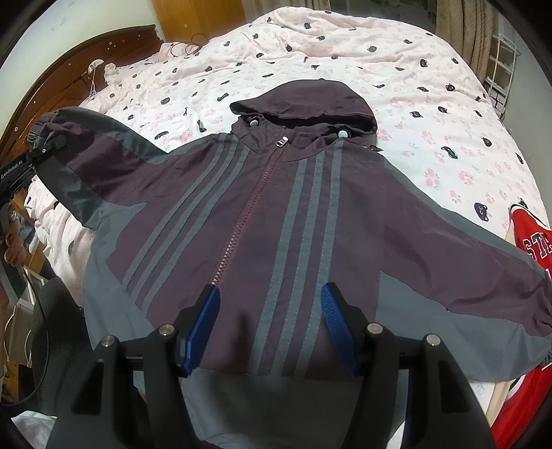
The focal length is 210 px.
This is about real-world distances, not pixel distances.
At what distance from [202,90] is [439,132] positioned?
59.1cm

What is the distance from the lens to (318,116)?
0.261 metres

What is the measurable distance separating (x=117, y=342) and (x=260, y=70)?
67.6 cm

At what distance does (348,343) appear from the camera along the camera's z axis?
0.242ft

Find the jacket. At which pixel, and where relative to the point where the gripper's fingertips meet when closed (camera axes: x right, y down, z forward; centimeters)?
(276, 214), offset (0.5, -5.4, 7.0)

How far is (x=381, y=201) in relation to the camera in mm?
175

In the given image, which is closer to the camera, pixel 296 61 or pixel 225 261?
pixel 225 261

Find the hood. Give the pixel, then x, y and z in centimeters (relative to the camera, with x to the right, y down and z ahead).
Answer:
(304,104), at (5.3, -20.0, 28.3)

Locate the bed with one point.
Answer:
[431,104]

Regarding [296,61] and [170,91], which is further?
[170,91]

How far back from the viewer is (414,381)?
0.172 ft

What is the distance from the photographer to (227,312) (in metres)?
0.163

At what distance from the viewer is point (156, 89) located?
65.9 cm

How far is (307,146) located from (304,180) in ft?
0.207

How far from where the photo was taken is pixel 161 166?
0.880ft

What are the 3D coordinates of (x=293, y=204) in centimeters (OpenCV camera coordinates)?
(2.2, -2.8, 20.0)

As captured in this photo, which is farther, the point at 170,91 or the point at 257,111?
the point at 170,91

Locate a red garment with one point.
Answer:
[528, 242]

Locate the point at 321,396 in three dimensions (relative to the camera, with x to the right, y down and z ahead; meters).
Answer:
(0.038, 0.120, 0.120)

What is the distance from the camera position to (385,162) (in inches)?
7.89

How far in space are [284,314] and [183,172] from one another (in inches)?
8.23
